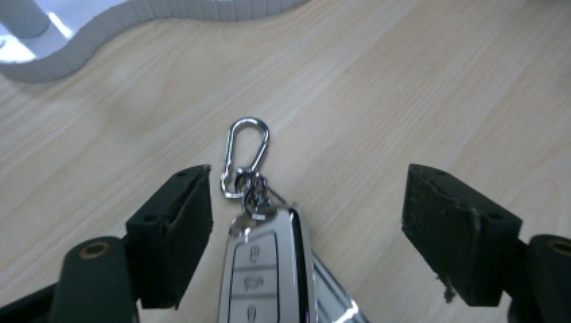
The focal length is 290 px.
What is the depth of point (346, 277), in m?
0.14
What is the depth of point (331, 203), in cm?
14.7
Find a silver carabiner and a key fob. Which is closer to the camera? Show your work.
Silver carabiner: at (248, 121), depth: about 15.9 cm
Key fob: at (268, 283), depth: about 11.1 cm
Depths: 11.1 < 15.9
Closer to the camera: key fob
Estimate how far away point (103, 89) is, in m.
0.16
